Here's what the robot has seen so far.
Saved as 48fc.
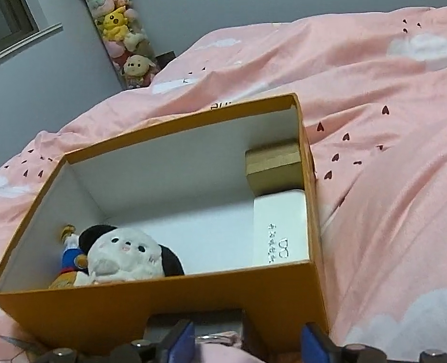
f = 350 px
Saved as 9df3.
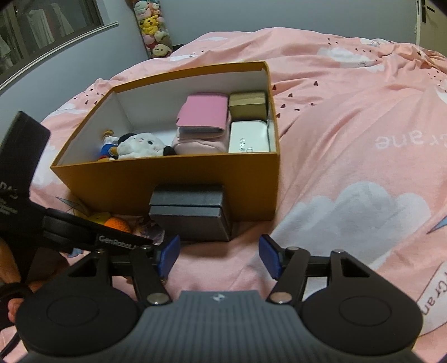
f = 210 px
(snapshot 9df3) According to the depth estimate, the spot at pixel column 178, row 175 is 19.3 centimeters from the camera.
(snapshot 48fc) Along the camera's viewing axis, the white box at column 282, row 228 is 32.4 centimeters out.
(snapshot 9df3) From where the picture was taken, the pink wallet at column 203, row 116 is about 29.1 centimeters away.
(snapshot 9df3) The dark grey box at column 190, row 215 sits 18.5 centimeters from the camera.
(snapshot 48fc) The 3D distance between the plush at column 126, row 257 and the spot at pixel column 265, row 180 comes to 15.3 centimeters.
